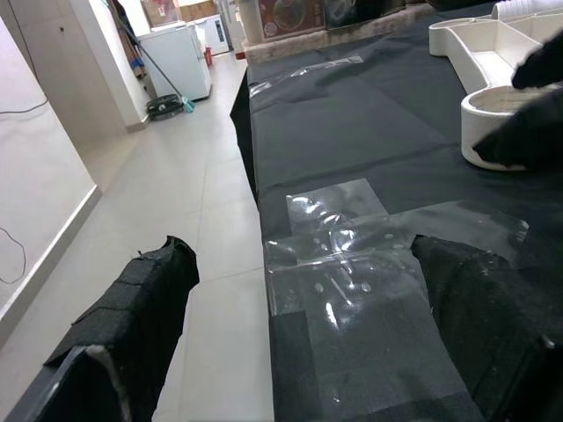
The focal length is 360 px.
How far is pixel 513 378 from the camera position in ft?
0.206

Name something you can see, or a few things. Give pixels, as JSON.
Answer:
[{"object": "broom", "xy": [187, 105]}, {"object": "white fridge", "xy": [184, 56]}]

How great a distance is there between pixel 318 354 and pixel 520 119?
0.500 ft

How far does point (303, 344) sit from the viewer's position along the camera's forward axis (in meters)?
0.150

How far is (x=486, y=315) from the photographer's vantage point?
7.2 cm

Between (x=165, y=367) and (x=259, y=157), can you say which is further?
(x=259, y=157)

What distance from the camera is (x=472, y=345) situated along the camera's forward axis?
0.249 feet

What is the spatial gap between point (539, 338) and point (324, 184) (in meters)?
0.204

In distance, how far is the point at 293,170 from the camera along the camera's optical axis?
0.943ft

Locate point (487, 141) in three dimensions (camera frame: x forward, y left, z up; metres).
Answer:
(0.209, -0.123, 0.040)

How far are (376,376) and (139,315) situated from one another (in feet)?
0.322

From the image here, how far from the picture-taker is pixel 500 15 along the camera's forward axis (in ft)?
1.386

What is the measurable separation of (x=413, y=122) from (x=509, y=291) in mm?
277

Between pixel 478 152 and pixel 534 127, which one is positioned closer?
pixel 534 127

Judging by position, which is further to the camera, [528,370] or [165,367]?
[165,367]

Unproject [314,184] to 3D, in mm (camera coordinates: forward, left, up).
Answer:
(262, -25, 18)

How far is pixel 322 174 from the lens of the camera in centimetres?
27.2

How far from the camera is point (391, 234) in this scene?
194 mm
